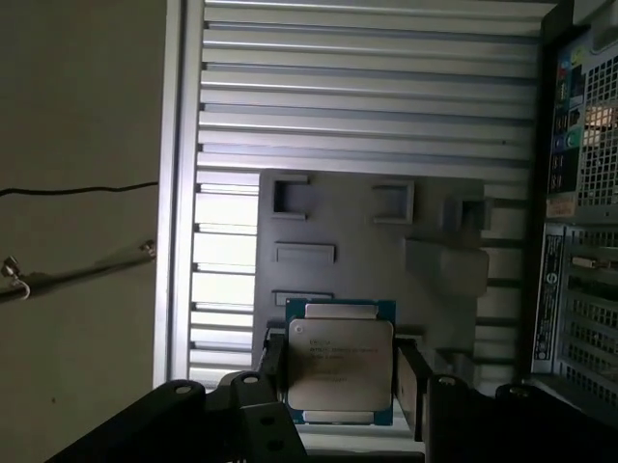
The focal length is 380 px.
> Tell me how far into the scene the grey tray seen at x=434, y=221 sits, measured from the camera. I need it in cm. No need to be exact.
Depth: 37 centimetres.
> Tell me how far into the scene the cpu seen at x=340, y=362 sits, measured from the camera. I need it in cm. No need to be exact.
Depth: 16 centimetres.
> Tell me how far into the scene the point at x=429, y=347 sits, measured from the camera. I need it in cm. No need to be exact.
Depth: 38 centimetres.
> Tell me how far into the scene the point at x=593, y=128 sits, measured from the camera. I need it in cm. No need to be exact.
Depth: 30 centimetres.
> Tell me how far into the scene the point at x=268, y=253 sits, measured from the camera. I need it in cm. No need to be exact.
Depth: 37 centimetres.
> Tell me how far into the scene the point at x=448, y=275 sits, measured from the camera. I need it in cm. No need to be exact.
Depth: 23 centimetres.
